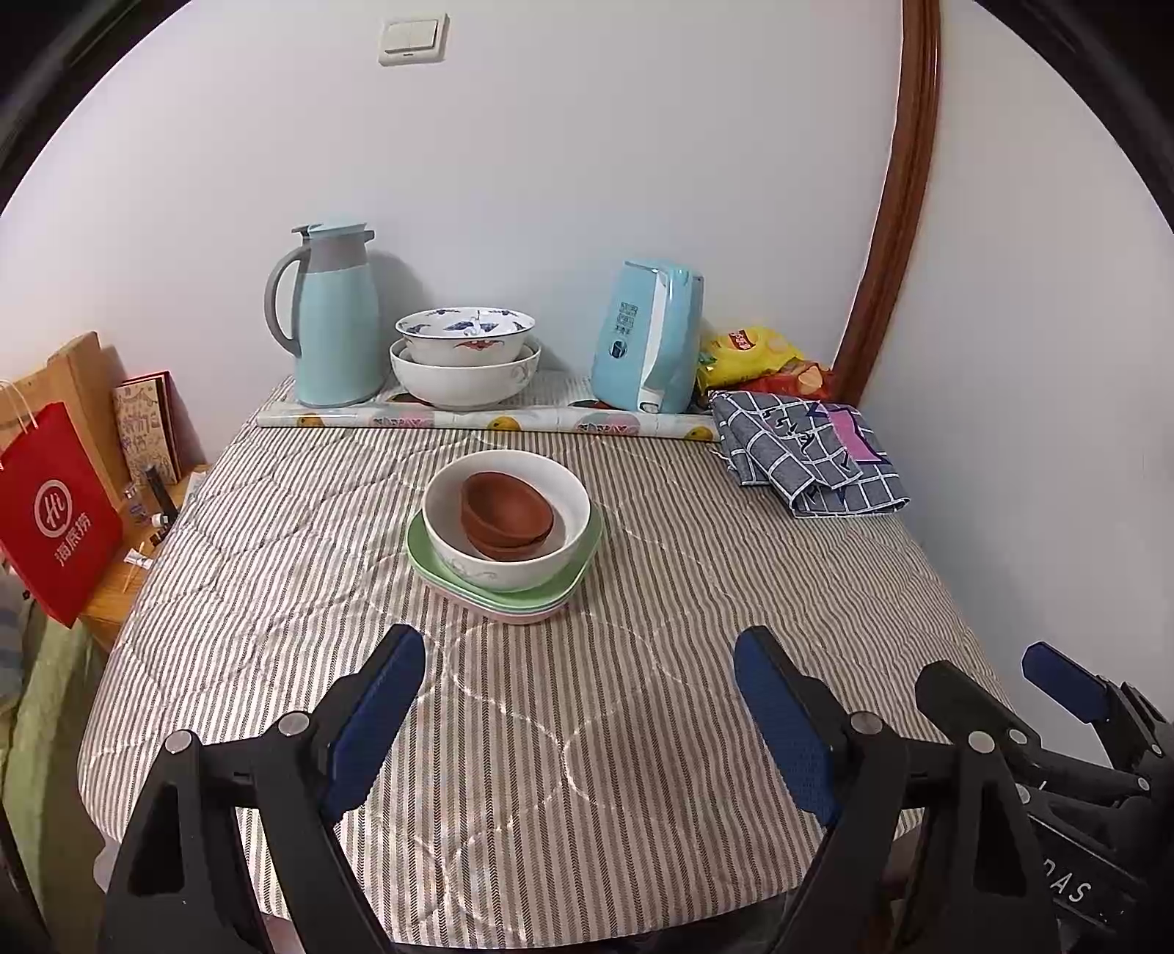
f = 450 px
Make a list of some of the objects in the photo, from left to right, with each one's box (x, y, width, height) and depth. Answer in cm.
blue thermos jug: [264, 223, 126, 184]; 47.6 cm
white bowl: [391, 340, 151, 71]; 48.1 cm
white bowl: [395, 307, 141, 60]; 59.4 cm
green plate: [406, 505, 198, 108]; 31.7 cm
white bowl: [423, 449, 168, 143]; 34.5 cm
brown bowl: [460, 472, 94, 77]; 34.4 cm
brown bowl: [470, 535, 77, 27]; 31.7 cm
light blue toaster: [591, 260, 112, 153]; 53.3 cm
yellow chip bag: [697, 326, 107, 67]; 61.6 cm
checkered cloth: [711, 391, 197, 126]; 52.5 cm
red snack bag: [737, 359, 95, 42]; 57.1 cm

